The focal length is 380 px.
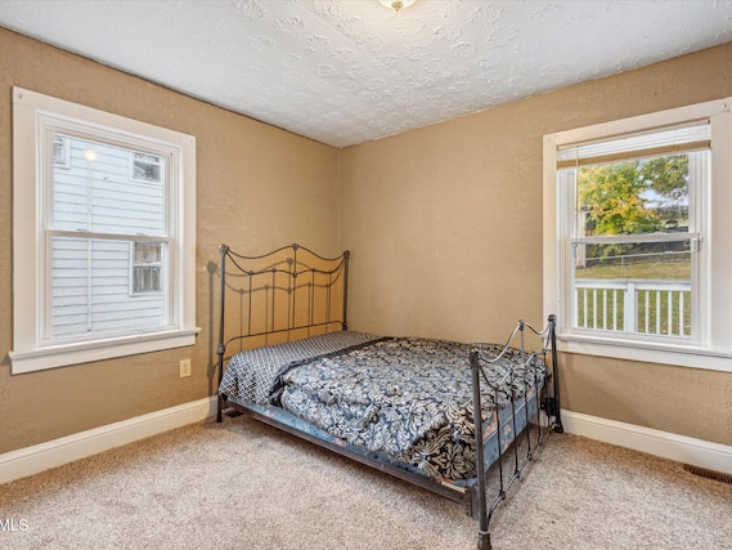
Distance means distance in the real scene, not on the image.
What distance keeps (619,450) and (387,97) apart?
270 centimetres

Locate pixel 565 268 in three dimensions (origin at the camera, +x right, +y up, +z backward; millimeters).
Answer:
(1353, 44, -2579)

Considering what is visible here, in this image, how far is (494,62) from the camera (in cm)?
222

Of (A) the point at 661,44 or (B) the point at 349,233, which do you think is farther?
(B) the point at 349,233

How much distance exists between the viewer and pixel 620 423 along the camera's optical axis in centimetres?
235

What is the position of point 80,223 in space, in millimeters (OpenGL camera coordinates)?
(-1687, 304, -2294)

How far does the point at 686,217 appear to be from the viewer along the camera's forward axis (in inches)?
86.8

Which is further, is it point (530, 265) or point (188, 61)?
point (530, 265)

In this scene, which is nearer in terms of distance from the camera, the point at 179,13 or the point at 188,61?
the point at 179,13

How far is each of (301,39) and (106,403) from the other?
2.40 meters

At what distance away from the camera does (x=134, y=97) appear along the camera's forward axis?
245 cm

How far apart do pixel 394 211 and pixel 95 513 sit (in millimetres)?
2770

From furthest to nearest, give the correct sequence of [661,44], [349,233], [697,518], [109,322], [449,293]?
[349,233]
[449,293]
[109,322]
[661,44]
[697,518]

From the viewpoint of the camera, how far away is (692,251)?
2.18m

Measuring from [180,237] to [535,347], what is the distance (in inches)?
102

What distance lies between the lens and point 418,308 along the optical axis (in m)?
3.29

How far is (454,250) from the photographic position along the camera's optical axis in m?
3.05

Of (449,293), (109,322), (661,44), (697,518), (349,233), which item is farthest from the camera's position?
(349,233)

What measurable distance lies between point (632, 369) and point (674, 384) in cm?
21

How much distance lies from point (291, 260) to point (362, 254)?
2.23 ft

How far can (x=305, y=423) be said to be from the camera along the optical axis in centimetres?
220

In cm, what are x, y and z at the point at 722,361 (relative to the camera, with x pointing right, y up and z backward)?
(193, -47, -205)

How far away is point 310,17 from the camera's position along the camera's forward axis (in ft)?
6.08
